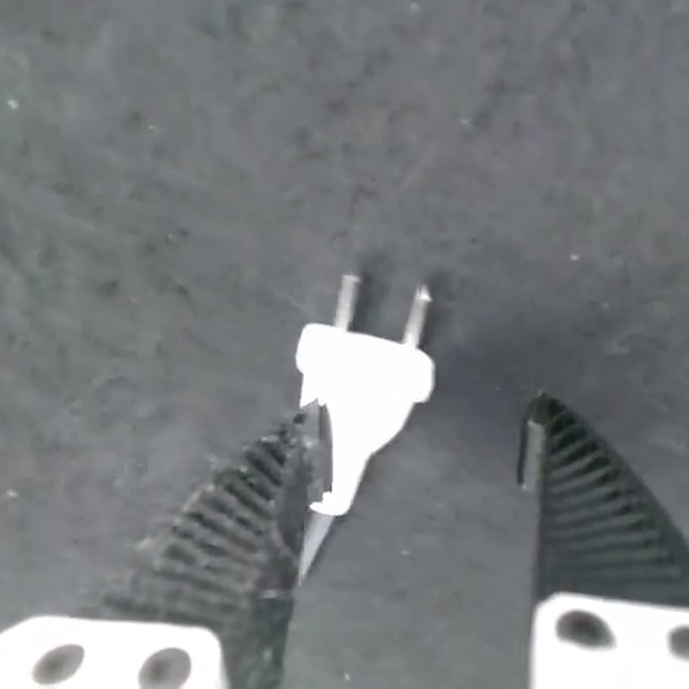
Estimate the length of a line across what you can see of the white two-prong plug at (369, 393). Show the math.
Physical span ≈ 2.6 cm
Edge pixels: (300, 398), (433, 390)
Apparent span = sqrt((433 - 300)^2 + (398 - 390)^2) = 133 px
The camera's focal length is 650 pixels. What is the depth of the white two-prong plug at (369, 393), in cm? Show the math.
Distance from the camera = focal length * physical span / apparent span = 650 * 2.6 / 133 = 12.7 cm
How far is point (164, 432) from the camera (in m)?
0.138
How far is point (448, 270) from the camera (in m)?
0.118
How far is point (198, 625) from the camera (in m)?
0.081
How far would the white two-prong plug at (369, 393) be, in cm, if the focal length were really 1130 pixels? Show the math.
Distance from the camera = focal length * physical span / apparent span = 1130 * 2.6 / 133 = 22.1 cm
